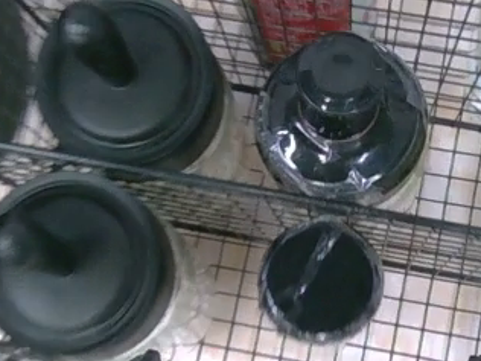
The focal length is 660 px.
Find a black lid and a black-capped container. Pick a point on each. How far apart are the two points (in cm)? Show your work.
Black lid: pixel (72, 247), depth ≈ 21.0 cm
Black-capped container: pixel (341, 121), depth ≈ 19.2 cm
Difference across the image ≈ 9.3 cm
Depth difference = 21.0 − 19.2 = 1.8 cm
Total distance = √(difference across the image² + depth difference²) = √(9.3² + 1.8²) = 9.5 cm
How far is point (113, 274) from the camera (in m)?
0.210
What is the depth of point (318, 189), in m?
0.215
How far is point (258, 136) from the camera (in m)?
0.219
